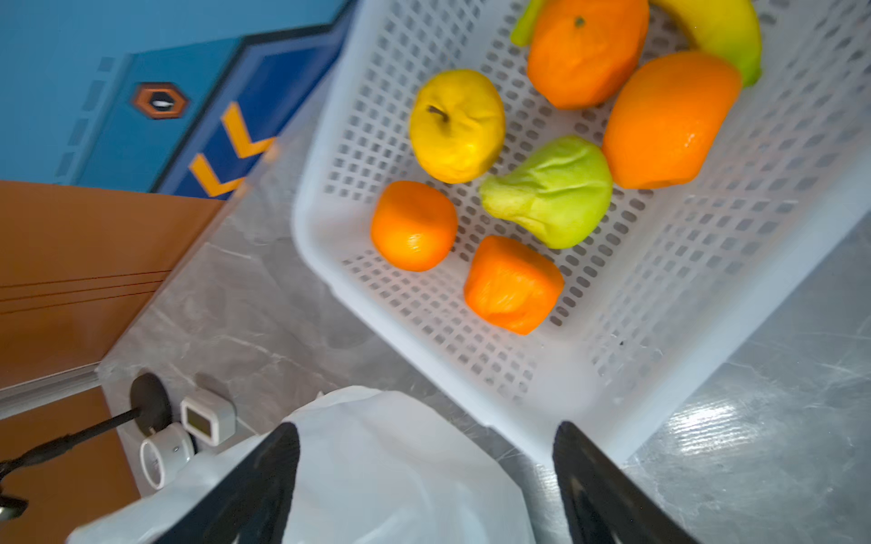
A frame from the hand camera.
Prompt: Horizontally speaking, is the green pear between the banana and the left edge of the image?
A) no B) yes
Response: B

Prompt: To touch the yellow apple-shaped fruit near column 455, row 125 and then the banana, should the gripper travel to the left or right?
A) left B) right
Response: B

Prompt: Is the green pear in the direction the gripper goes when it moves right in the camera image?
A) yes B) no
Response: A

